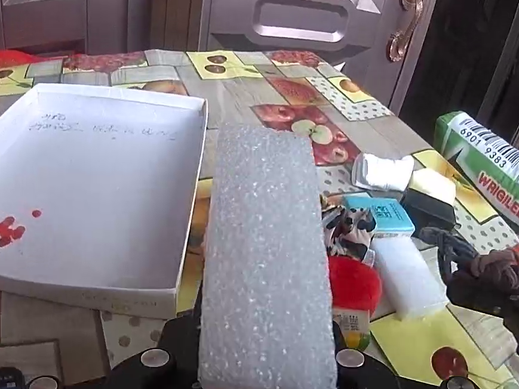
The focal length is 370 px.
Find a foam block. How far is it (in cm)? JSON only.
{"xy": [268, 354], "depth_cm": 7.2}
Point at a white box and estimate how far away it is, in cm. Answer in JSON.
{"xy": [85, 176], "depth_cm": 37.3}
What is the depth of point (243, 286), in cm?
8.2
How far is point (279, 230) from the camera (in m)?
0.093
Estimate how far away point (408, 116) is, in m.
2.279
